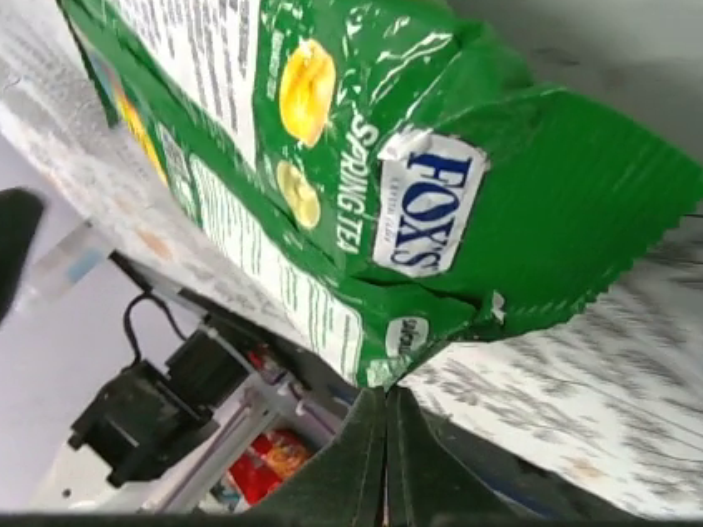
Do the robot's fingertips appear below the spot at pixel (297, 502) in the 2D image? No.
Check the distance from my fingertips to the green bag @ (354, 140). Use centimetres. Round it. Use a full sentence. The gap from the gripper tips to the green bag is around 7 cm.
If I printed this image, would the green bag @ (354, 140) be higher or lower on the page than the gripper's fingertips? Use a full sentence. In the image, the green bag @ (354, 140) appears higher than the gripper's fingertips.
